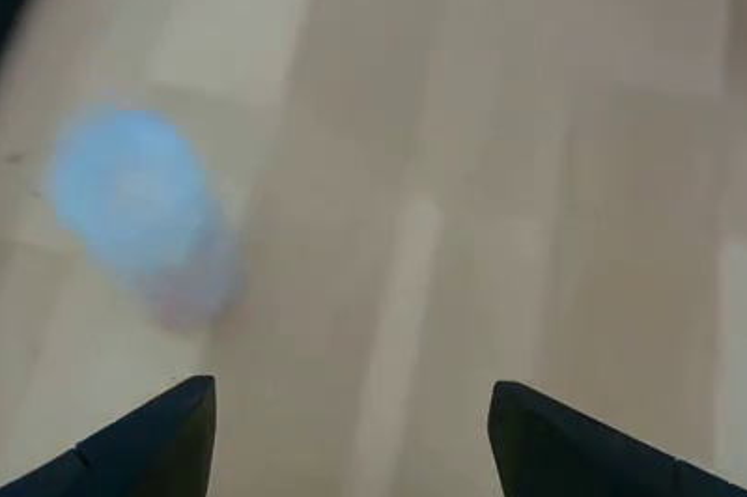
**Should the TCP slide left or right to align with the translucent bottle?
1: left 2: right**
1

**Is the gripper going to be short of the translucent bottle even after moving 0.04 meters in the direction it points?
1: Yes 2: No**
1

